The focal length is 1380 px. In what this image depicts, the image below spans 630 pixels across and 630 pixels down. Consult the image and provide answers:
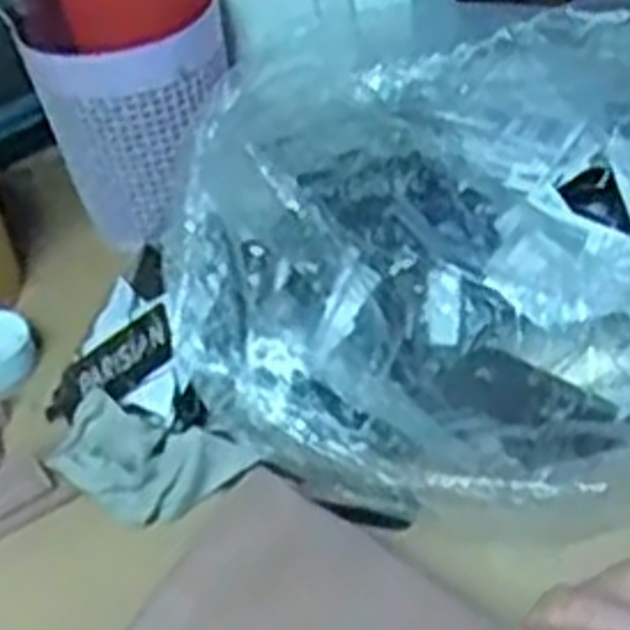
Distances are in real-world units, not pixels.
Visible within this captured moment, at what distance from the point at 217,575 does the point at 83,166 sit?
26.4 centimetres

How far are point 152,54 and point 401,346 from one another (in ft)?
0.667

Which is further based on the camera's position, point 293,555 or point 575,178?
point 575,178

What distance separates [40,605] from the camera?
538 millimetres

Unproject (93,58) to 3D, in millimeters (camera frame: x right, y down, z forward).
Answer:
(-103, -119, 650)

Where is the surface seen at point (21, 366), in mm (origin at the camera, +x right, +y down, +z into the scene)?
(-135, 24, 655)

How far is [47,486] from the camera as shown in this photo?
0.578 m

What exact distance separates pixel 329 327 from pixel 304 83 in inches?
4.14

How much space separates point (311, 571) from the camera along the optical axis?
50.1cm

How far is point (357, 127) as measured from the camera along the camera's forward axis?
55.8 centimetres

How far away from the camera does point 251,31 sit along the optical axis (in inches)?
26.85

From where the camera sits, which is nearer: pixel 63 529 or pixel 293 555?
pixel 293 555

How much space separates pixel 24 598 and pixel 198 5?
292mm

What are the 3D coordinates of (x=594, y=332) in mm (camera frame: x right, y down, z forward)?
(115, 7, 557)

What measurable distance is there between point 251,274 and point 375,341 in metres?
0.060

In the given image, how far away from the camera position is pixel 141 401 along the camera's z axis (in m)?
0.592

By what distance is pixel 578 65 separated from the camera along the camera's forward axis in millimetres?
581

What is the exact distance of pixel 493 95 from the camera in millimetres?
620

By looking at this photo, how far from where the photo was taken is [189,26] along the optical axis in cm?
66.3

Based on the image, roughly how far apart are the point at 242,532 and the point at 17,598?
9.2cm
